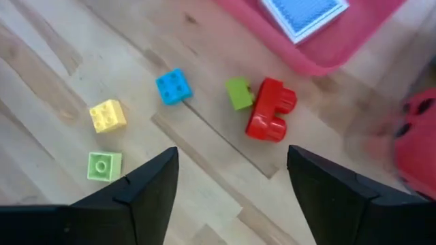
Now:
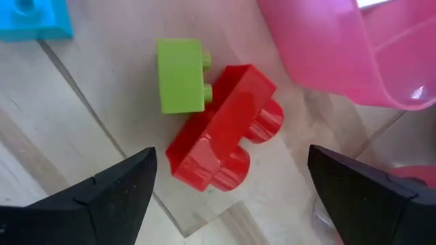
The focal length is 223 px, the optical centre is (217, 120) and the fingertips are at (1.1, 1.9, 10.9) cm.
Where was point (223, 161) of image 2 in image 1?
[269, 126]
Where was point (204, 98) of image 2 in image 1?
[251, 99]
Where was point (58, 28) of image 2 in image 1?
[188, 93]
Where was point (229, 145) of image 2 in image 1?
[269, 117]
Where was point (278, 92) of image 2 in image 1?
[295, 85]
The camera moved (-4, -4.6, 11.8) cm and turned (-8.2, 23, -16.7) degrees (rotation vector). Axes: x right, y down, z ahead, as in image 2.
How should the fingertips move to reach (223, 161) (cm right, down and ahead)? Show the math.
In image 1: (269, 126)
Lens distortion: small
Corrected for the turn = (269, 126) rotated by (8.2, -23, 16.7) degrees = (180, 96)
Parallax in y = 96 - 161 = -65 px
Pixels from centre = 96 - 120 = -24 px
Depth = (focal length * move down - pixels from centre * move ahead) / parallax = (223 * (-4.6) - (-24) * 11.8) / (-65) = (-1025.8 - (-283.2)) / (-65) = -742.6 / (-65) = 11.4 cm
Right of the camera = (x - centre x) * depth / focal length = (223 - 217) * 11.4 / 223 = 0.3 cm
Down from the camera = (y - centre y) * depth / focal length = (161 - 120) * 11.4 / 223 = 2.1 cm
From the fingertips = (right, down, depth) - fingertips = (0.3, 2.1, 11.4) - (1.1, 1.9, 10.9) = (-0.8, 0.2, 0.5) cm
Between the fingers? yes
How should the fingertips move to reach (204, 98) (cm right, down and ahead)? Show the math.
In image 1: (251, 99)
Lens distortion: small
Corrected for the turn = (251, 99) rotated by (8.2, -23, 16.7) degrees = (171, 63)
Parallax in y = 63 - 98 = -35 px
Pixels from centre = 63 - 120 = -57 px
Depth = (focal length * move down - pixels from centre * move ahead) / parallax = (223 * (-4.6) - (-57) * 11.8) / (-35) = (-1025.8 - (-672.6)) / (-35) = -353.2 / (-35) = 10.1 cm
Right of the camera = (x - centre x) * depth / focal length = (204 - 217) * 10.1 / 223 = -0.6 cm
Down from the camera = (y - centre y) * depth / focal length = (98 - 120) * 10.1 / 223 = -1.0 cm
From the fingertips = (right, down, depth) - fingertips = (-0.6, -1.0, 10.1) - (1.1, 1.9, 10.9) = (-1.7, -2.9, -0.8) cm
Between the fingers? no
